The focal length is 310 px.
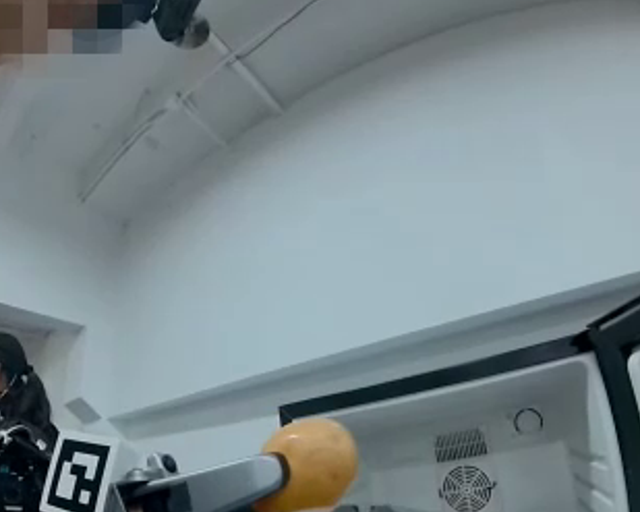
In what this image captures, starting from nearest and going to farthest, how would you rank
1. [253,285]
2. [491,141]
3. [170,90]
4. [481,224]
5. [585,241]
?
[585,241] → [481,224] → [491,141] → [253,285] → [170,90]

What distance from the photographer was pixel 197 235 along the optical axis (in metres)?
1.960

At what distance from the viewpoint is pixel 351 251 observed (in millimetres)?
1278

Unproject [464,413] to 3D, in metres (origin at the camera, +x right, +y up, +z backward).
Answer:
(0.245, -0.254, -0.441)

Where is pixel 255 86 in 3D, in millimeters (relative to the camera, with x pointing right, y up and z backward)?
(-388, 1030, -1905)

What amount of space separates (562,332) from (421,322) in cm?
47.7

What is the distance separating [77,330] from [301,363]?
198.5 centimetres

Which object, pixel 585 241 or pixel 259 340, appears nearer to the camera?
pixel 585 241

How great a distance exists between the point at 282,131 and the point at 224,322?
118.9 centimetres

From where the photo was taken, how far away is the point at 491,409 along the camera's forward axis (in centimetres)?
42.2

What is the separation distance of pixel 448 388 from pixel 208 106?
2.266 metres

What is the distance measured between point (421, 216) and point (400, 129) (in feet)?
1.693

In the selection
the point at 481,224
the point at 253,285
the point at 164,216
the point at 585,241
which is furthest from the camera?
the point at 164,216

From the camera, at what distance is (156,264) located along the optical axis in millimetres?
2123

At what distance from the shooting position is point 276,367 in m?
1.212

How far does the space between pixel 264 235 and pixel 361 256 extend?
57.7cm

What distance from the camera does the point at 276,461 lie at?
16.3 centimetres

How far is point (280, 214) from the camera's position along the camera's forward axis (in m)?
1.606

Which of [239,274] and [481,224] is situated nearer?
[481,224]

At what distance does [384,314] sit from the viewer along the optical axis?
108.5 centimetres

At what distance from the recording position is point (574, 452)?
11.43 inches

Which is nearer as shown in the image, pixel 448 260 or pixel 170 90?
pixel 448 260

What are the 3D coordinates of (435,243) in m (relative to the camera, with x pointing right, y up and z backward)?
(0.412, 0.058, -1.104)
